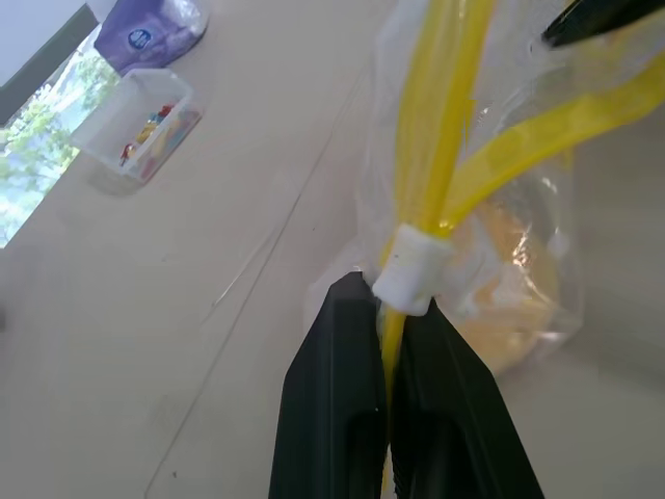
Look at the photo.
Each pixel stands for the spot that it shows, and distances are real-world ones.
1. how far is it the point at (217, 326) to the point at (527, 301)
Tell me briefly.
Somewhere around 6 in.
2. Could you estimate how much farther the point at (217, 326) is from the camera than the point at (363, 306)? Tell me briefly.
6 in behind.
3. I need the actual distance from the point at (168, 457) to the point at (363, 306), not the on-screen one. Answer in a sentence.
They're about 7 in apart.
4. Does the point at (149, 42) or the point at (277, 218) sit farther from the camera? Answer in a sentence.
The point at (149, 42) is the more distant one.
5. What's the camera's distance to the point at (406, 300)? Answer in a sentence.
It's 3 in away.
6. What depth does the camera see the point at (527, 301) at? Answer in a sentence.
I'd say 6 in.
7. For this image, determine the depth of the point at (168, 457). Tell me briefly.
Somewhere near 8 in.
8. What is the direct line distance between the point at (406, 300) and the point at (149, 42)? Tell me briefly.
About 21 in apart.
